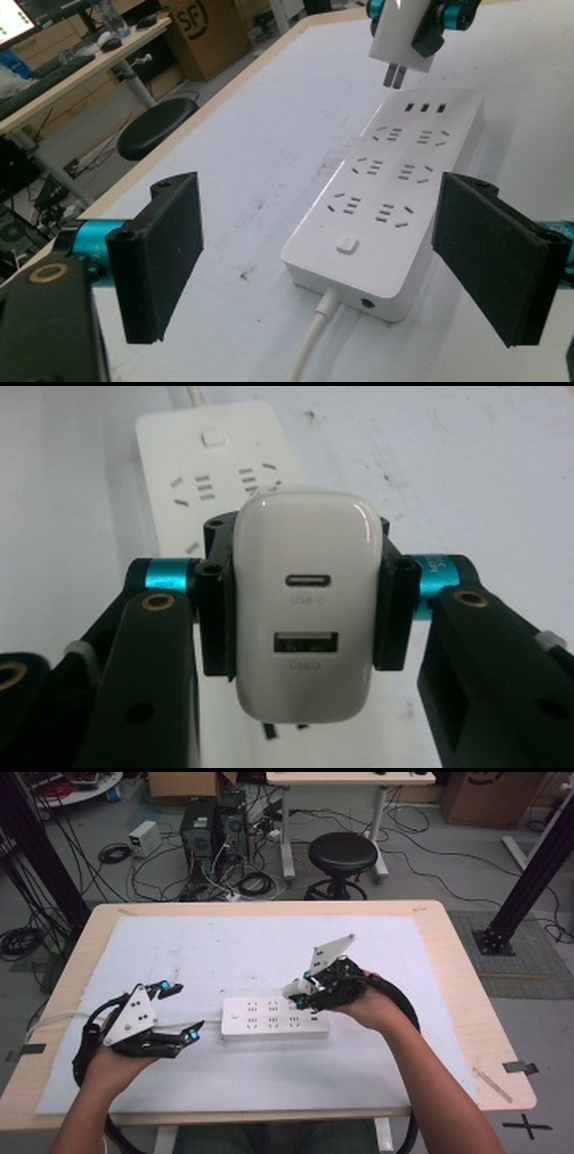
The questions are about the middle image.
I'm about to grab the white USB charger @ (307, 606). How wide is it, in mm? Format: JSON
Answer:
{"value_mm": 33}
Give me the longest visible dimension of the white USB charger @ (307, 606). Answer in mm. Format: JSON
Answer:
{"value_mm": 58}
